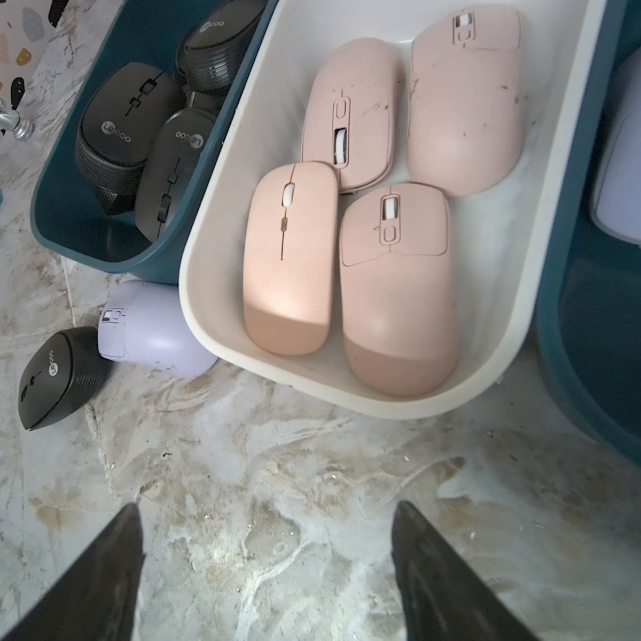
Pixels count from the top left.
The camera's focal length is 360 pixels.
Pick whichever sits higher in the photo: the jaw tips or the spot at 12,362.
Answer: the spot at 12,362
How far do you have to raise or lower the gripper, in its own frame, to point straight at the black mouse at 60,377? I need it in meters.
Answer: 0.070 meters down
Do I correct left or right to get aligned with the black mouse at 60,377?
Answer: left
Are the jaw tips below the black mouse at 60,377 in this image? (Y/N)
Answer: Y
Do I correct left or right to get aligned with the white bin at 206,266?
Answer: left
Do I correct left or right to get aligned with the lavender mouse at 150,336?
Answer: left
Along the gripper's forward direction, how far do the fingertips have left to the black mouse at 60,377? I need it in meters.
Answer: about 0.160 meters
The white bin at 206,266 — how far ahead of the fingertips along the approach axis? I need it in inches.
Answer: about 5.3 inches
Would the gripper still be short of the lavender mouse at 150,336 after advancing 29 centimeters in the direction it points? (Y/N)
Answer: N
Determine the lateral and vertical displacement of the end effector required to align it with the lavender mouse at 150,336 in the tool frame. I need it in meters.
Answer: 0.079 meters to the left; 0.027 meters down
